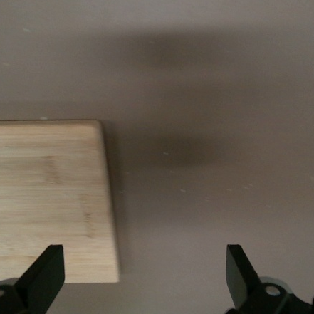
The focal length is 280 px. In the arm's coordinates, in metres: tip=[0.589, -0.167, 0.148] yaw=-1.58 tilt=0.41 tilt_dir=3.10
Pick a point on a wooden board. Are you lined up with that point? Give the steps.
Wooden board: pixel (19, 200)
Going straight down, the gripper lands at: (154, 136)
Gap right in the image ≈ -0.160 m
Gap up in the image ≈ -0.071 m
Image right, in the arm's axes = (cos(yaw), sin(yaw)) = (cos(-1.58), sin(-1.58)) = (-0.009, -1.000)
Image up, in the arm's axes = (-sin(yaw), cos(yaw)) = (1.000, -0.009)
Move = gap right * image right + gap up * image up = -0.160 * (-0.009, -1.000) + (-0.071) * (1.000, -0.009) = (-0.070, 0.161) m
New position = tip + move = (0.589, -0.167) + (-0.070, 0.161) = (0.519, -0.006) m
Distance to move = sqrt((-0.070)^2 + 0.161^2) = 0.176 m
Lined up (within 0.02 m)? 0.176 >= 0.02, so no
